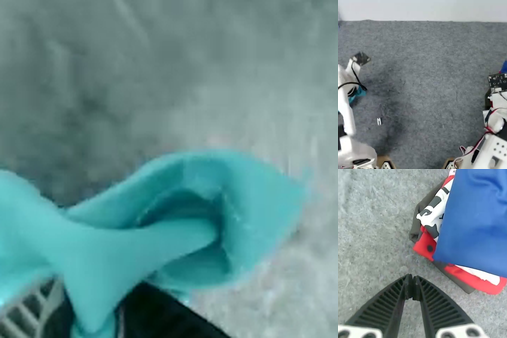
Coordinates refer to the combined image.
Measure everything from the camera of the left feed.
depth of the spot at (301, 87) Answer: About 15.8 cm from the camera.
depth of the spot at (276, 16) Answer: That's 15.4 cm.
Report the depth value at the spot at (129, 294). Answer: Close to 12.7 cm.
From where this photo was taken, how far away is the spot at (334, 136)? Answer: Close to 16.2 cm.
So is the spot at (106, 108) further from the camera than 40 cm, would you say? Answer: no
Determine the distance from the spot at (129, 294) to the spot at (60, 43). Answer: Roughly 6.5 cm in a straight line.
